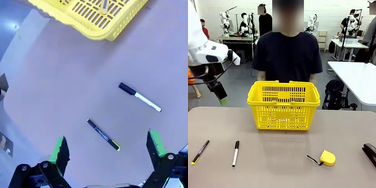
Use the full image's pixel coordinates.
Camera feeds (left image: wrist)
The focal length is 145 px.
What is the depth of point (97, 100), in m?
0.419
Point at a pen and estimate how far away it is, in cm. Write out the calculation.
Position in the image: (103, 135)
Opposite edges: (87, 120), (119, 149)
Apparent size = √((119 - 87)² + (149 - 120)²) = 43 px
Actual size ≈ 13.2 cm
Distance = focal length · actual size / apparent size = 145 · 13.2 / 43 = 44.5 cm
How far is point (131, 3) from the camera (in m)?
0.194
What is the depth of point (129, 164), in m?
0.416
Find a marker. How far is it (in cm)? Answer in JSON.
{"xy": [139, 97], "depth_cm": 38.6}
